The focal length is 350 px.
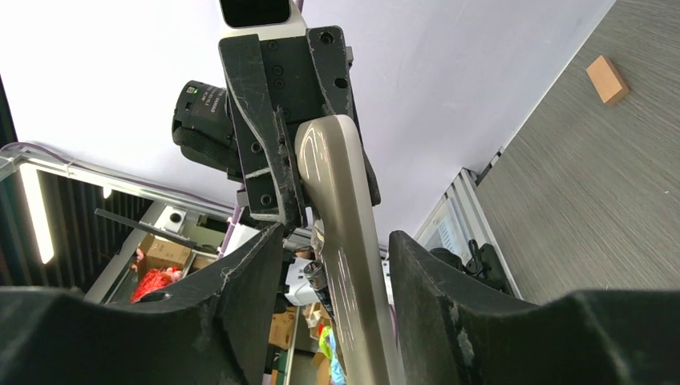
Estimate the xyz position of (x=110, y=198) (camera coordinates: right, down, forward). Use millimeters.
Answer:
(-2357, 49, 3495)

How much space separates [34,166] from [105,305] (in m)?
0.954

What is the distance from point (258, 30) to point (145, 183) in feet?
2.323

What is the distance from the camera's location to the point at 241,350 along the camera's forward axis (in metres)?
0.084

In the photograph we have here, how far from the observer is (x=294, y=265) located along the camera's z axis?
1.752ft

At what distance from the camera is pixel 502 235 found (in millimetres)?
572

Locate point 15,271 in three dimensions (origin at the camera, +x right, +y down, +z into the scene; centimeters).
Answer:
(-253.8, 60.5, 267.2)

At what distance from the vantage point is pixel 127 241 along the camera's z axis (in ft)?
13.212

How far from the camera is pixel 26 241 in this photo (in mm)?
2597

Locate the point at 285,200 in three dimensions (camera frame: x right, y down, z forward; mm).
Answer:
(-21, 2, 128)

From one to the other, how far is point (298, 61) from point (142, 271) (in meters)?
4.189

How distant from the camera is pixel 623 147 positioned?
408 millimetres

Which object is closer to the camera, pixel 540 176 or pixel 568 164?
pixel 568 164

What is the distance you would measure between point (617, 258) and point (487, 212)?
0.257 m

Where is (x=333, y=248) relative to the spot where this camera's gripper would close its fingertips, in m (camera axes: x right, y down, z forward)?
(0.000, 0.004, -0.020)

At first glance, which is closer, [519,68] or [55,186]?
[519,68]

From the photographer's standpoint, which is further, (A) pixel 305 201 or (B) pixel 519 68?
(B) pixel 519 68

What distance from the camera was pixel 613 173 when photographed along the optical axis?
41.1 cm

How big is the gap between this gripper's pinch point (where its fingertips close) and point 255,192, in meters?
0.065

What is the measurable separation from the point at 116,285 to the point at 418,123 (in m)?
4.186

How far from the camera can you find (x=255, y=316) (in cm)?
9.6

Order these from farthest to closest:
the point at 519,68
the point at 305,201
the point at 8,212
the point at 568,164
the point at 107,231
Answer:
the point at 107,231
the point at 8,212
the point at 519,68
the point at 568,164
the point at 305,201

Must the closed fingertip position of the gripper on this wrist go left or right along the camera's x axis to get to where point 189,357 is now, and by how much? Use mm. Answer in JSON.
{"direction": "left", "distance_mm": 23}

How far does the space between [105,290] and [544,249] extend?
4384 millimetres

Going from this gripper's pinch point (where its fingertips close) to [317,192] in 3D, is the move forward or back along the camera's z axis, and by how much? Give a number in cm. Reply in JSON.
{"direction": "back", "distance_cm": 2.1}

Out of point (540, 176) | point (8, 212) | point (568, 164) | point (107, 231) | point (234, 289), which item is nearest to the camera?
point (234, 289)

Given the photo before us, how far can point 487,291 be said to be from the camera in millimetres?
79
